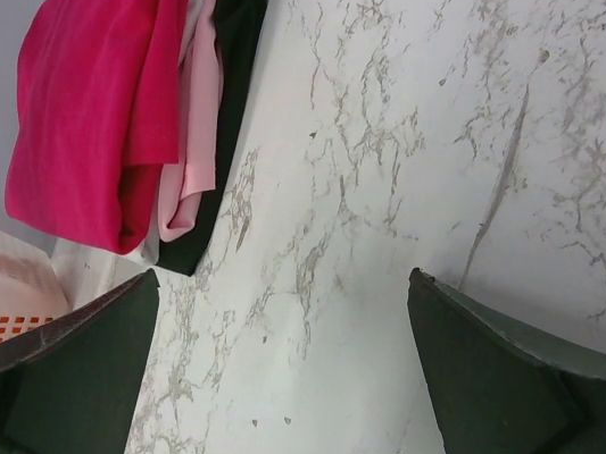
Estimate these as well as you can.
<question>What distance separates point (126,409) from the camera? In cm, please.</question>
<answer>11.9</answer>
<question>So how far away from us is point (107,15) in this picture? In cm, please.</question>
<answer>26.7</answer>
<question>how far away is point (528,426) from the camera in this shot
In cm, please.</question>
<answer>7.8</answer>
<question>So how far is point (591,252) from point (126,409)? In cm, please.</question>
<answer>13.2</answer>
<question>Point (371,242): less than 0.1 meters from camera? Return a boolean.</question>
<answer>False</answer>
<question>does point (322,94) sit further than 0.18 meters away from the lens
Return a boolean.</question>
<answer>True</answer>
